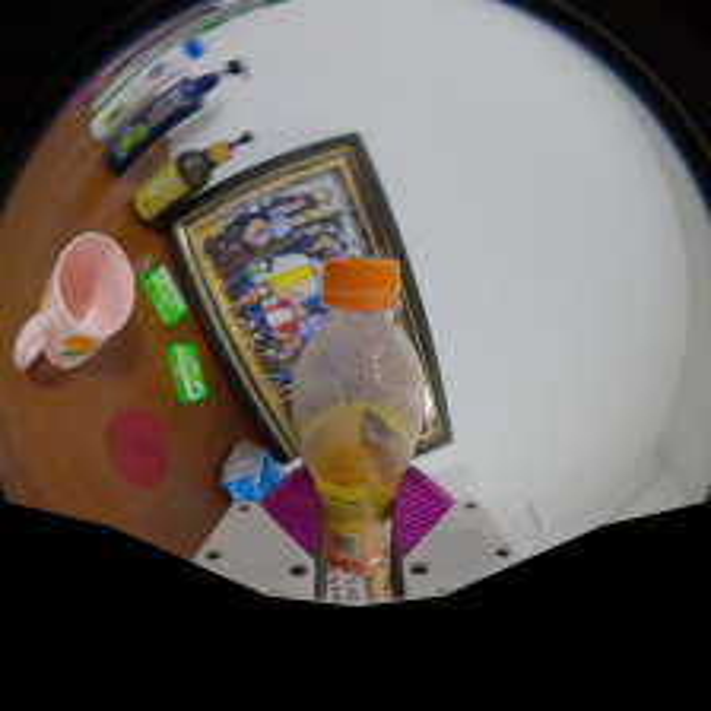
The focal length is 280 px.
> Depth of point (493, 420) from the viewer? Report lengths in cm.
approx. 60.8 centimeters
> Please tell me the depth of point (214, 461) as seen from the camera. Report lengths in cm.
approx. 34.2 centimeters
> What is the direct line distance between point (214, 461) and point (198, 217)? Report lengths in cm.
approx. 37.7 centimeters
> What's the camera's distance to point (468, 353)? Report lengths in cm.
approx. 53.8 centimeters
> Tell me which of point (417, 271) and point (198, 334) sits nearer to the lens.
point (198, 334)
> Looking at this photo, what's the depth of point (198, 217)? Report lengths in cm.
approx. 34.8 centimeters
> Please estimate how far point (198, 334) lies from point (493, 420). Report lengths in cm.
approx. 65.8 centimeters
